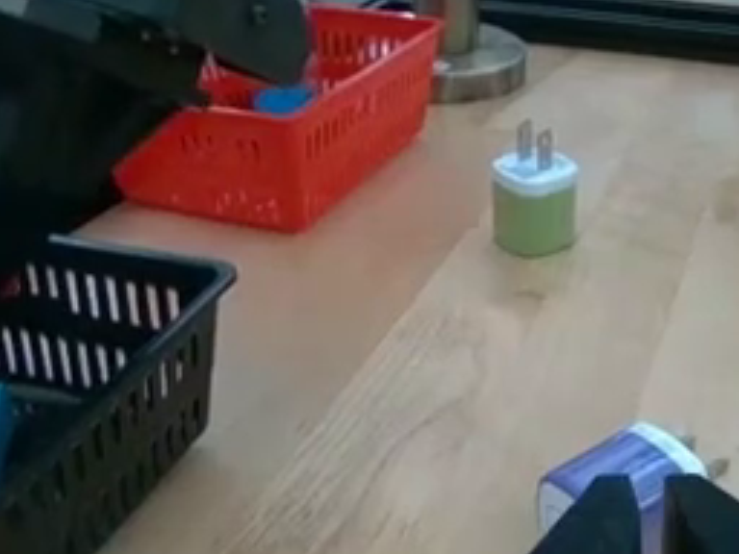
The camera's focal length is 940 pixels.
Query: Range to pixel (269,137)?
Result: From the look of it, pixel (269,137) is 38.2 cm from the camera.
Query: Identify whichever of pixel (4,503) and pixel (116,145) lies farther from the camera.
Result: Depth comparison of pixel (4,503) and pixel (116,145): the farther is pixel (116,145).
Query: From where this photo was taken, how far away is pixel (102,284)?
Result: Along the camera's viewing axis, pixel (102,284) is 29.4 cm out.
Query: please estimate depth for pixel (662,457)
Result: In camera coordinates, pixel (662,457) has a depth of 22.4 cm.
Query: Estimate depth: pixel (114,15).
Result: Looking through the camera, pixel (114,15) is about 21.9 cm away.
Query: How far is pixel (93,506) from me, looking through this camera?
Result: Looking through the camera, pixel (93,506) is about 24.6 cm away.
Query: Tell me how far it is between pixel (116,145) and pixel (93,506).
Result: A string stretched from pixel (116,145) to pixel (93,506) would measure 9.0 cm.
